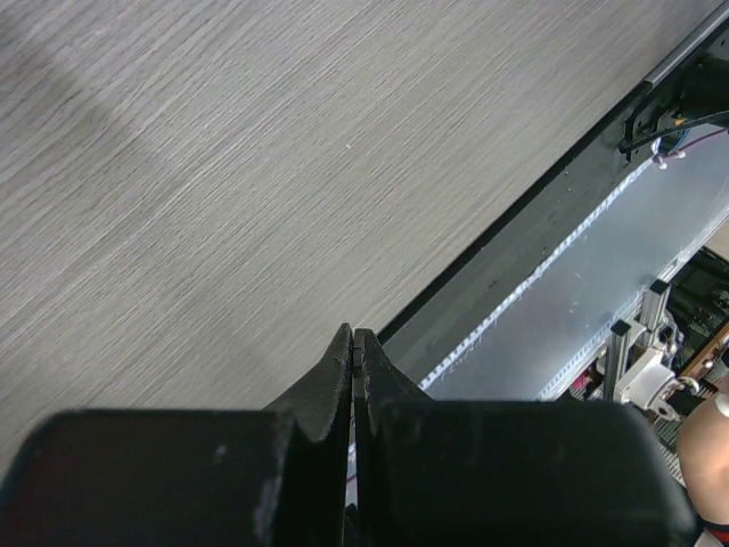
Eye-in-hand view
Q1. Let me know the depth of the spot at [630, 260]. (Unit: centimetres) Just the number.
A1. 71

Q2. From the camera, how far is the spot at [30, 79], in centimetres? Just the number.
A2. 18

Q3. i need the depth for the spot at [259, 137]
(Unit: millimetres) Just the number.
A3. 246

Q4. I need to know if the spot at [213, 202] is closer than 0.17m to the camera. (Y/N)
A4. N

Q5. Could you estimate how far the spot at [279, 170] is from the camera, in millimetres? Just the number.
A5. 263

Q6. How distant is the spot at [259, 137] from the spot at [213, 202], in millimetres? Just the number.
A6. 44

